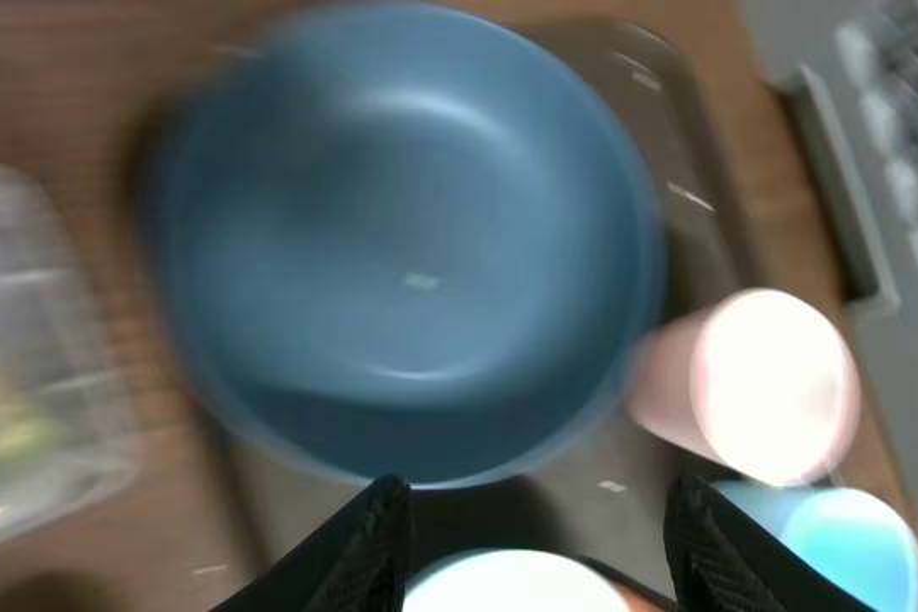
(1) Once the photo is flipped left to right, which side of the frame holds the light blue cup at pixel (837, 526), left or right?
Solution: left
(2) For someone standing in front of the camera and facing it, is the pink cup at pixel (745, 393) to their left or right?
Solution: left
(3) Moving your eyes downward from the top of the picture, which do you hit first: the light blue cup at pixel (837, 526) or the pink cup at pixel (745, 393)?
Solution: the pink cup
